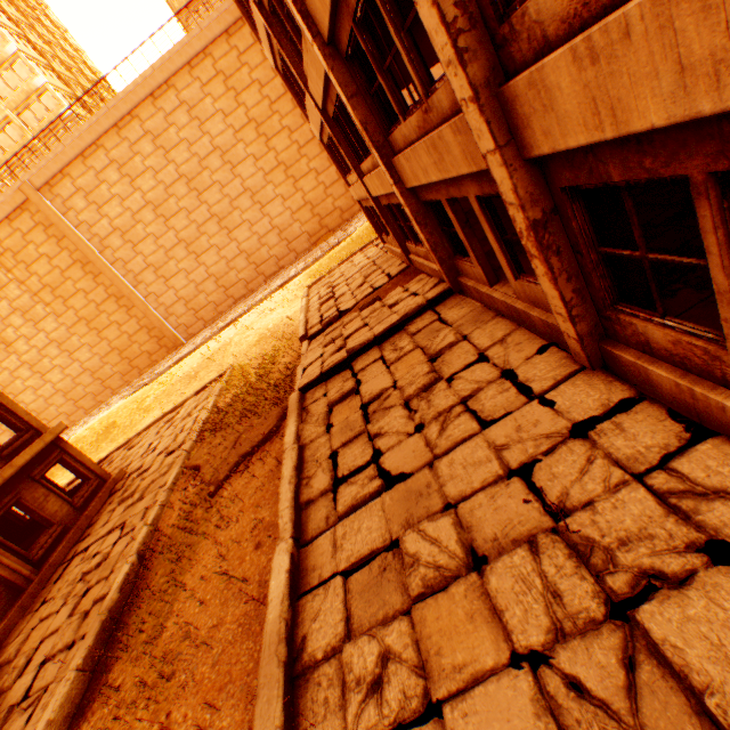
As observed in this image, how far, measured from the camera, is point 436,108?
492 cm

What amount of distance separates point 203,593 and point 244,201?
35068mm

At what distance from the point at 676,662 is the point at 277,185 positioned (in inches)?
1517

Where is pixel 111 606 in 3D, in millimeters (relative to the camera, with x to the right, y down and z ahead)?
(-5579, 5303, 8023)

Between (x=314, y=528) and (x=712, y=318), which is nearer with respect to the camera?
(x=712, y=318)

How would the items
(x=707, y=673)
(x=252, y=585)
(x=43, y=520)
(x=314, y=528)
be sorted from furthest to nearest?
(x=43, y=520) → (x=252, y=585) → (x=314, y=528) → (x=707, y=673)

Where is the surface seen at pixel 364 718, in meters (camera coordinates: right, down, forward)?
(0.00, 3.08, 3.18)

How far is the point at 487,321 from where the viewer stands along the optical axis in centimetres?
729

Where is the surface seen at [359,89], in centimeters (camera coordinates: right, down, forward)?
(-10, -552, 731)

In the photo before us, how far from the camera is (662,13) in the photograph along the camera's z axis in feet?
6.08

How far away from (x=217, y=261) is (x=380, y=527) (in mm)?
36902

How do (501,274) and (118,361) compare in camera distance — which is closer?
(501,274)

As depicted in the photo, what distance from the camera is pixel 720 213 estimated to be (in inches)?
93.9

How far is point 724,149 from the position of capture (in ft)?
6.89

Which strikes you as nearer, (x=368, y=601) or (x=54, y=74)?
(x=368, y=601)

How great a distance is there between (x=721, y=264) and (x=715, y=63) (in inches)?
52.7

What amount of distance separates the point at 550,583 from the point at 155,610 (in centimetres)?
781

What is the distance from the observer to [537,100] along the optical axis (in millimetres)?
2986

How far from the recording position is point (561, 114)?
2846mm

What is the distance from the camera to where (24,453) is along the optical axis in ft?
43.7

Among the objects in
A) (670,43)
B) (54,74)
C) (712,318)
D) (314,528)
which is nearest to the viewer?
(670,43)

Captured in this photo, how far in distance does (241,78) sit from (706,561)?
40.4m

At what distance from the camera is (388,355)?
8648mm
